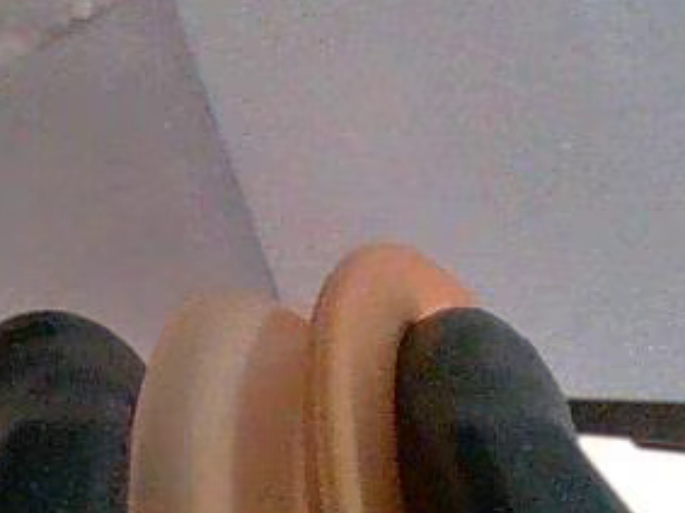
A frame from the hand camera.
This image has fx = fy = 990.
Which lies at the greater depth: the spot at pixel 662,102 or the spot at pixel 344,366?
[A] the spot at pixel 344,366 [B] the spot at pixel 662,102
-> B
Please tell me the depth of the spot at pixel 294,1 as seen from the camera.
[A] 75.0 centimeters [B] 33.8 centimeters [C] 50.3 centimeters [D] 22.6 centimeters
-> C
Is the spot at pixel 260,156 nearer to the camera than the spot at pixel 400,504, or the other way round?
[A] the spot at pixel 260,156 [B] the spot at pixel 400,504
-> B
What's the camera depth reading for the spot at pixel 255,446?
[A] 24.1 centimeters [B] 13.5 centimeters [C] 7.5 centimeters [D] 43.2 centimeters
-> C
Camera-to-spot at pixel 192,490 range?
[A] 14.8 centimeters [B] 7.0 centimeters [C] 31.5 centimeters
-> B
